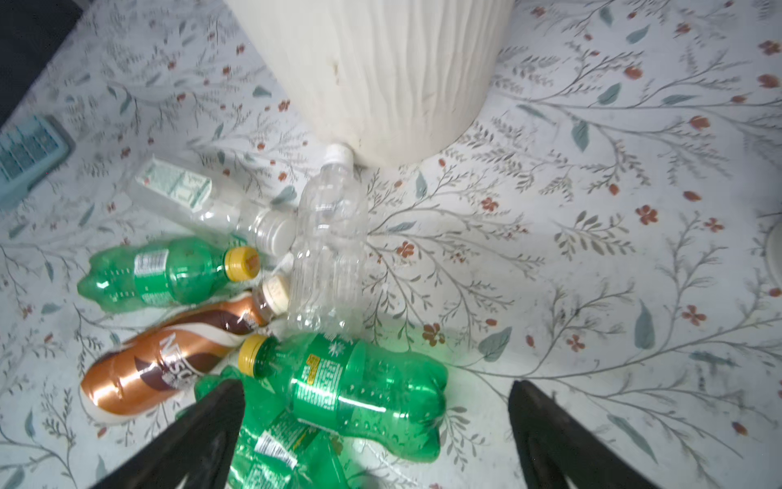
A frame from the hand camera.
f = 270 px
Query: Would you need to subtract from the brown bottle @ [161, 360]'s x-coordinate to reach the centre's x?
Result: no
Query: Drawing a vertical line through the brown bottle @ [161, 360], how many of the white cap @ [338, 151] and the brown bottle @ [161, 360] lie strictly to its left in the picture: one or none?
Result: none
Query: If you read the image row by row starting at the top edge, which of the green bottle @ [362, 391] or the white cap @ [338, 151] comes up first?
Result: the white cap
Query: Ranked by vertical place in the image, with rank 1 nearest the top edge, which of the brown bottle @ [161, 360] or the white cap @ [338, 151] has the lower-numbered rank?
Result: the white cap
